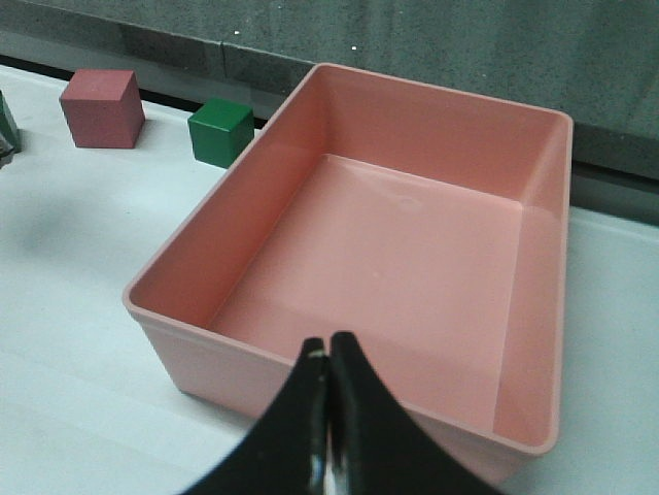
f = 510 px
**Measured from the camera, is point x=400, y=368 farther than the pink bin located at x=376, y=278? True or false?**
False.

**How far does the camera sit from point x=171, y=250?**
Close to 12.5 inches.

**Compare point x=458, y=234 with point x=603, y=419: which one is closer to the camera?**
Point x=603, y=419 is closest.

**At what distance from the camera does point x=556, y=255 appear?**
13.3 inches from the camera.

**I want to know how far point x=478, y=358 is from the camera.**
15.2 inches, roughly.

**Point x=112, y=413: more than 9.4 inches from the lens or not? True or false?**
True.

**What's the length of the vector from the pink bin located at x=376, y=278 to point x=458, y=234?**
About 3.9 inches apart.

